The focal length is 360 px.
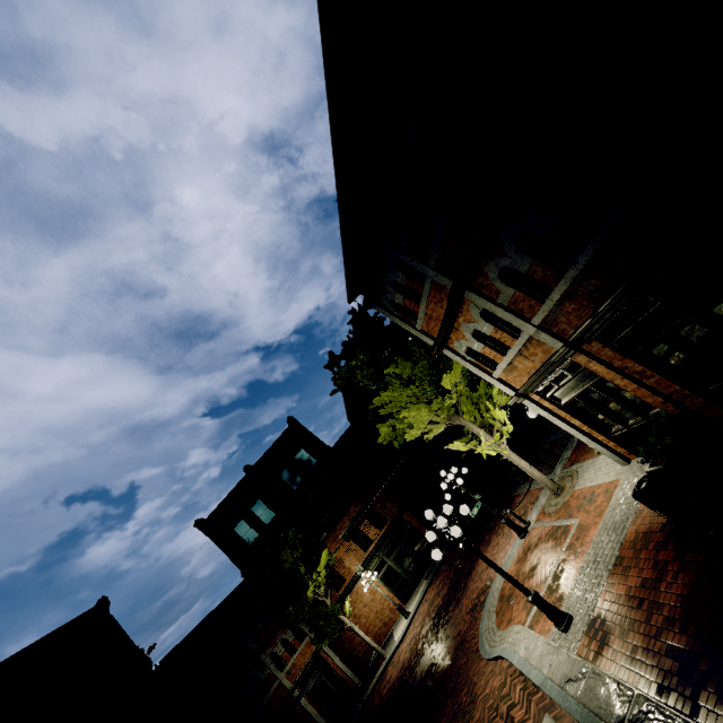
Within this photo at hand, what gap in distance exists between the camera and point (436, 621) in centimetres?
1712

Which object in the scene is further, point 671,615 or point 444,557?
point 444,557

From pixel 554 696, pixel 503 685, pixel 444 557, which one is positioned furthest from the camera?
pixel 444 557

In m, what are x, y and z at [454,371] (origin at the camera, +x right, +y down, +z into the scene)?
(3.43, 0.35, 13.30)

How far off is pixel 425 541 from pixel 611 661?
21.9 m

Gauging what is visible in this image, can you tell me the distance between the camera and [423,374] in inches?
540

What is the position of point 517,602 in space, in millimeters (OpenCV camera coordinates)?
(4639, 7151, 10719)

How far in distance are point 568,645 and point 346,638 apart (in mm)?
21591

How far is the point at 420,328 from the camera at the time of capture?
1175 cm

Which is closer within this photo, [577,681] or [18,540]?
[577,681]

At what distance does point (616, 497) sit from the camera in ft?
30.7

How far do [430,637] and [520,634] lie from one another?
8.94m

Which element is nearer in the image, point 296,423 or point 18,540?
point 296,423

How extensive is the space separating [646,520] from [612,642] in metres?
2.61

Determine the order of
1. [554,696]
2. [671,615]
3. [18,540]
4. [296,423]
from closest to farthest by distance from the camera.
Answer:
1. [671,615]
2. [554,696]
3. [296,423]
4. [18,540]

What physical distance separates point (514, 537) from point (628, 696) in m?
9.70

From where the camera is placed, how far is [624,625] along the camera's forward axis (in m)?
6.52

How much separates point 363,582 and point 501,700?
51.8ft

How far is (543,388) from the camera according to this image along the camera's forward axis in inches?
405

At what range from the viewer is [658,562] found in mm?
6730

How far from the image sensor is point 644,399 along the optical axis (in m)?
7.76

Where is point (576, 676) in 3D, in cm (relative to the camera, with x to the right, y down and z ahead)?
(400, 585, 673)

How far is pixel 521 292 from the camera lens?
8008 millimetres
